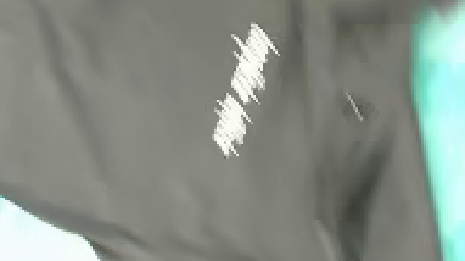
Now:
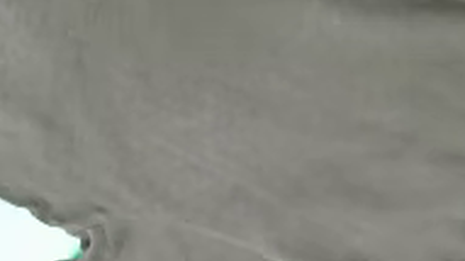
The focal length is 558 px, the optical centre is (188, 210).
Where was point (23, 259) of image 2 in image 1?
out of view
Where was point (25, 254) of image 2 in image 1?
out of view
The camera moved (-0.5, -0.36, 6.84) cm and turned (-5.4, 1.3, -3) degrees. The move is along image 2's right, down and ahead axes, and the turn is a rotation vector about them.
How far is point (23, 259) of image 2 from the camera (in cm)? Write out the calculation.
Match in image 1: out of view, so can't triangulate
Estimated depth ≈ 46.1 cm
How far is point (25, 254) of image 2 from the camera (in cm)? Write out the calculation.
Match in image 1: out of view, so can't triangulate
Estimated depth ≈ 45.8 cm
